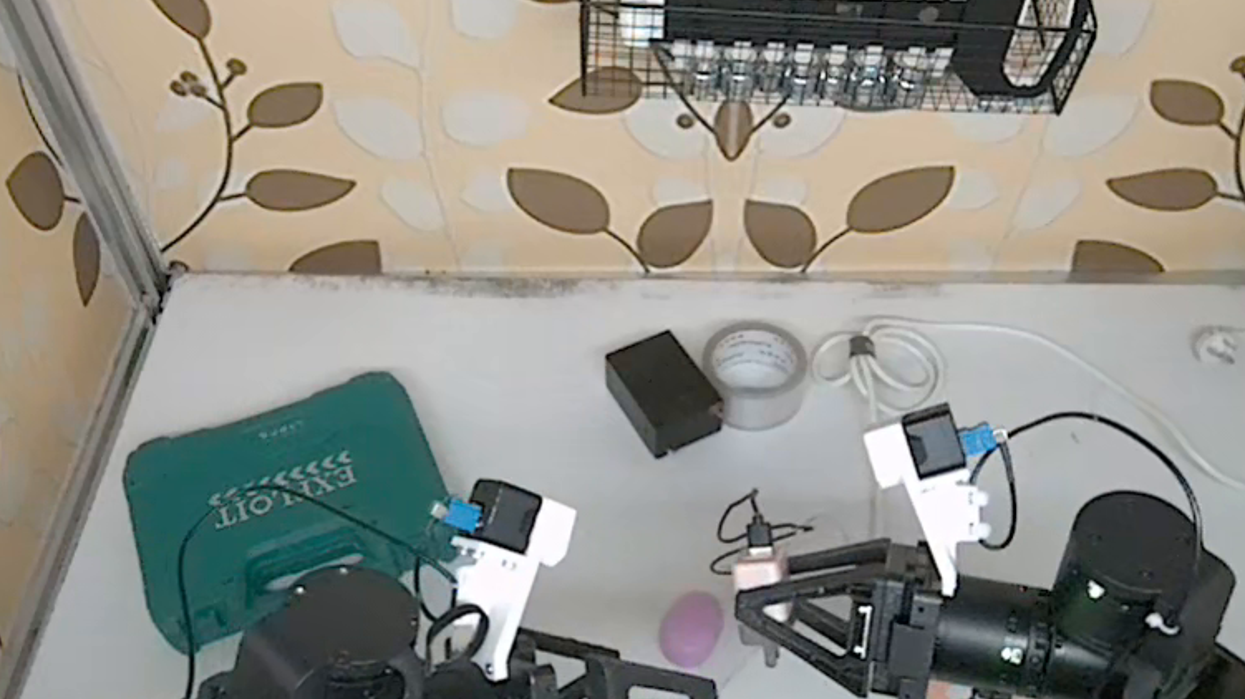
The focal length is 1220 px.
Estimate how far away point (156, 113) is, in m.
1.12
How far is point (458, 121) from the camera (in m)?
1.12
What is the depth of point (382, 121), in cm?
111.8
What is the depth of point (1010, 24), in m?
0.86
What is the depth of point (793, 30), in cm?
87.3
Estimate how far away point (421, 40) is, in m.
1.05
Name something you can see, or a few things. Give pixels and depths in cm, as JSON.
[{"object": "black white tool set", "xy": [1018, 17], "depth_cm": 84.9}]
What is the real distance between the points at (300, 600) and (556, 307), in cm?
74.1
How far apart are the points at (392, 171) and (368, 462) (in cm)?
29.5
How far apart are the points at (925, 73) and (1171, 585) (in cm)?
48.1
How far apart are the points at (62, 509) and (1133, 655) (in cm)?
94.3
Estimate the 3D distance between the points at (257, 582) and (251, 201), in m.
0.41
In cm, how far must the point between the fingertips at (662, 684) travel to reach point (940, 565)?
15.9
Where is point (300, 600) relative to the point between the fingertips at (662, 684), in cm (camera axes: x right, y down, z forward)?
-14.7, -6.9, -15.1
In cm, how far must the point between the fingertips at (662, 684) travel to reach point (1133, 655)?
23.4
